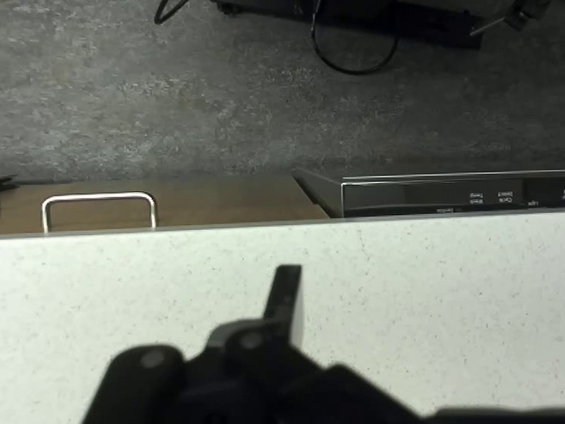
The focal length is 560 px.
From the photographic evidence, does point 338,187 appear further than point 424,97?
No

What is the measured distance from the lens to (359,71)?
131.5 cm

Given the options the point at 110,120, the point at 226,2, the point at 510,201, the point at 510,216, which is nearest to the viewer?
the point at 510,216

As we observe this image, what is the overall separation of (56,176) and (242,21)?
21.78 inches

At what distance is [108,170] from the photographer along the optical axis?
1.350 metres

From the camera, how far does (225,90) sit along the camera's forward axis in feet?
4.344

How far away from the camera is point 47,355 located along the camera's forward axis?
0.486 m

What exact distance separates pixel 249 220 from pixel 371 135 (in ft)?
2.737

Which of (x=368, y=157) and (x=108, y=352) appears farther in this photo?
(x=368, y=157)

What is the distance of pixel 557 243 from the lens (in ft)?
1.589

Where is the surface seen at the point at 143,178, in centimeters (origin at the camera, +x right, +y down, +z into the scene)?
(-31.9, -7.8, 135.5)

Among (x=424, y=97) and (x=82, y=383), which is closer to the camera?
(x=82, y=383)

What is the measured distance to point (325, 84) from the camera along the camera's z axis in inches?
52.16

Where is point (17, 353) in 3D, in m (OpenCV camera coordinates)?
(-0.214, 0.116, 0.484)

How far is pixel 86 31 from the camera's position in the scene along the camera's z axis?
129.6cm

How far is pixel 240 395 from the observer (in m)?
0.112

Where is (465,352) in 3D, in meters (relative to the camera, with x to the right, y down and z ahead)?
(0.166, 0.128, 0.495)

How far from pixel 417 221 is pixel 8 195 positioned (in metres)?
0.763

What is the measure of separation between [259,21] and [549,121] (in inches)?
29.57

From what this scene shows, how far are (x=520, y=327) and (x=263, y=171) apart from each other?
92.3 cm

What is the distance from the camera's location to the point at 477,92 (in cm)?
133.8

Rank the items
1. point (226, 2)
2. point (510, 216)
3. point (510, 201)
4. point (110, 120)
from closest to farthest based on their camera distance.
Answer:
point (510, 216) < point (510, 201) < point (226, 2) < point (110, 120)

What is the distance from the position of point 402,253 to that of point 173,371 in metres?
0.394
